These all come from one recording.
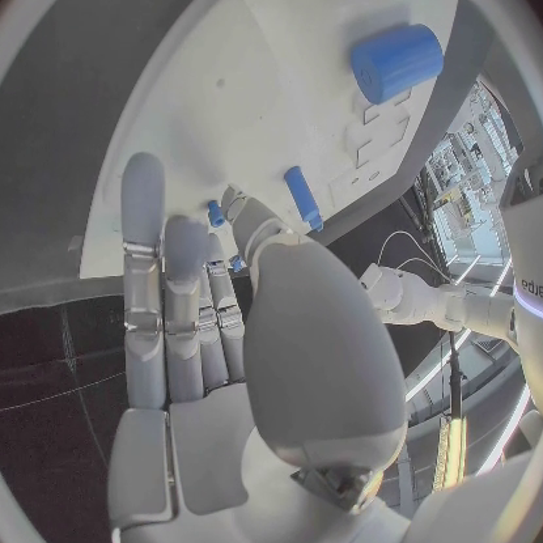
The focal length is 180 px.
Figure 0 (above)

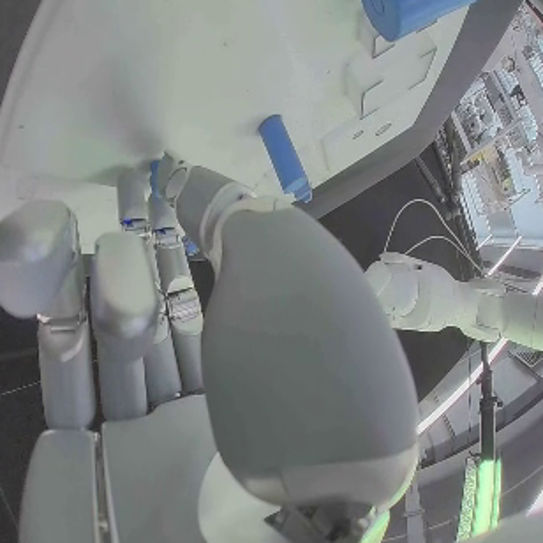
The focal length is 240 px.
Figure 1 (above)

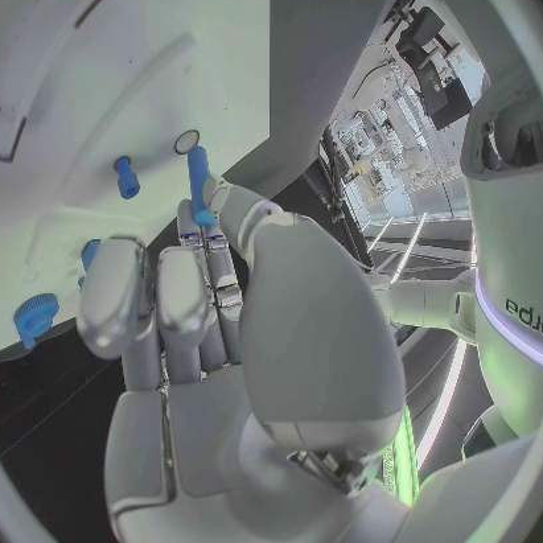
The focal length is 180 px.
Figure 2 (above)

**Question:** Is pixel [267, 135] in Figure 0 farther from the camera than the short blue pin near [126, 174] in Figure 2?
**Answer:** Yep.

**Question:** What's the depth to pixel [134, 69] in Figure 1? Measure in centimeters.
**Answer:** 7.1 centimeters.

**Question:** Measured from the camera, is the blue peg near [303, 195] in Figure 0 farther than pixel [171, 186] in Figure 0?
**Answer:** Yep.

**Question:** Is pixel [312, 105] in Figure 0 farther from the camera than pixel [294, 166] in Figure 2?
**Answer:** Nope.

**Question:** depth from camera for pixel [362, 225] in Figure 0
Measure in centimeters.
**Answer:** 74.7 centimeters.

